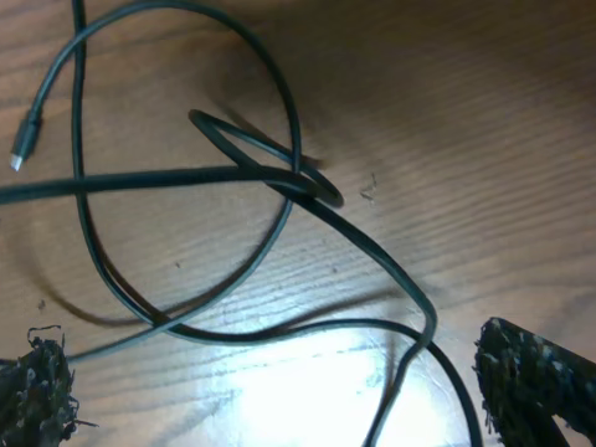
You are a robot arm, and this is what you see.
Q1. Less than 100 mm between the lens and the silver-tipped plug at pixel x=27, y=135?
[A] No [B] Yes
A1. [A]

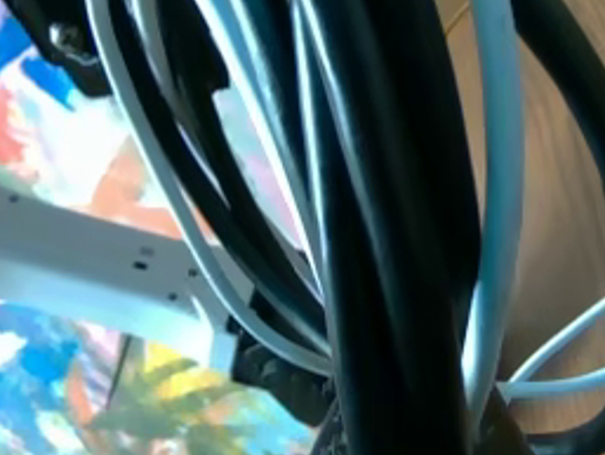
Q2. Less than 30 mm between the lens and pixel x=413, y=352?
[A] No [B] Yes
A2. [A]

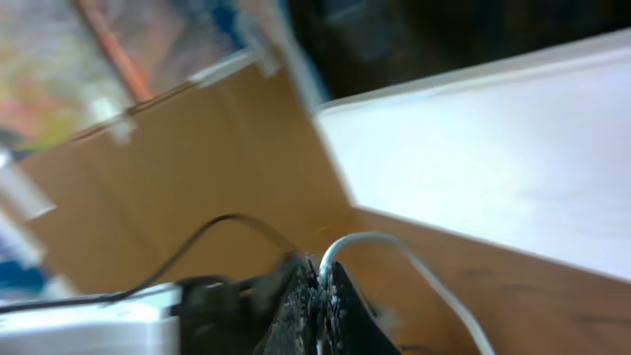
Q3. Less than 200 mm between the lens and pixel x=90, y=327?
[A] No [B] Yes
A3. [A]

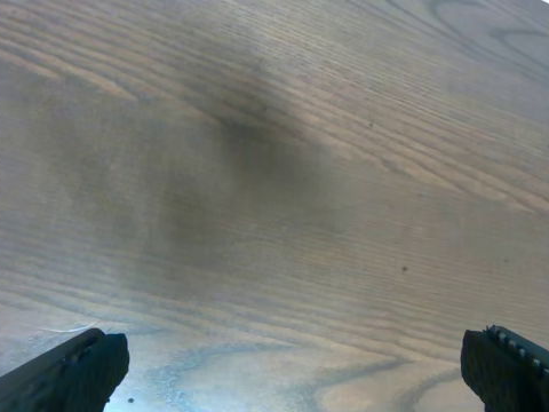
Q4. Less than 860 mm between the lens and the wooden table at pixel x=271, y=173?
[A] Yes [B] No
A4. [A]

